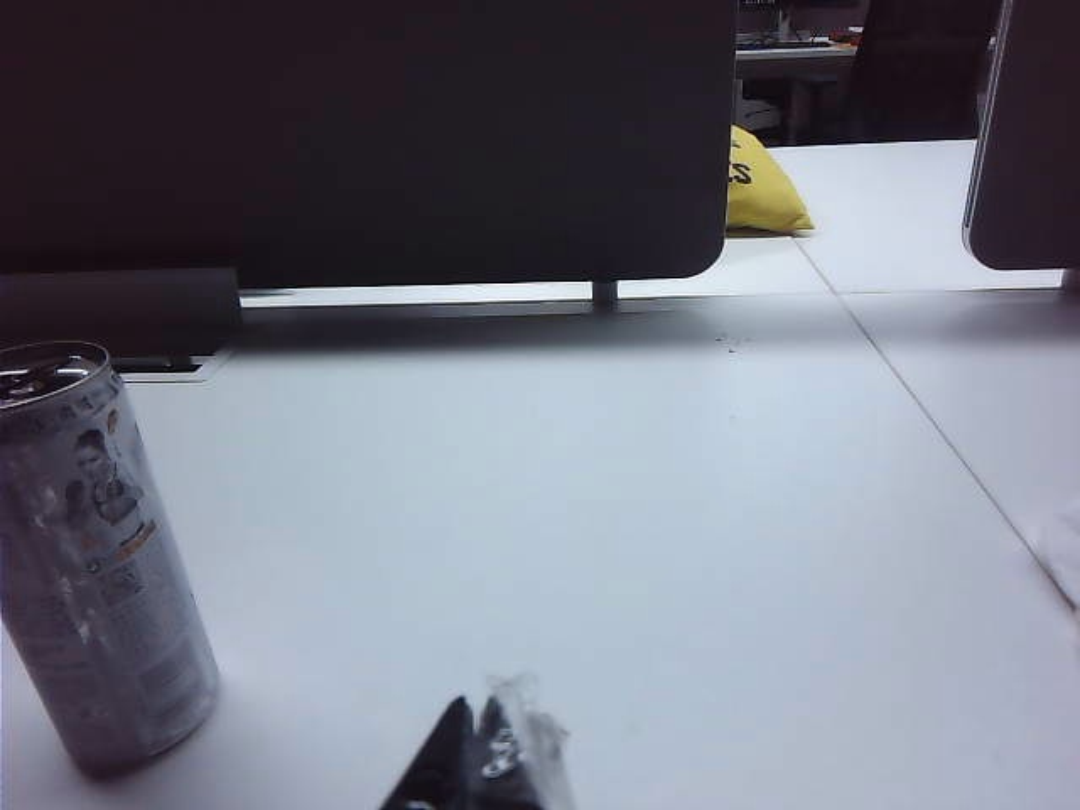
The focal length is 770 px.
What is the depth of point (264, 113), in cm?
60.1
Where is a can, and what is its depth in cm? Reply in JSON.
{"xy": [93, 556], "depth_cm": 24.4}
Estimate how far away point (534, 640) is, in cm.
32.6
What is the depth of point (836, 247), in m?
0.80
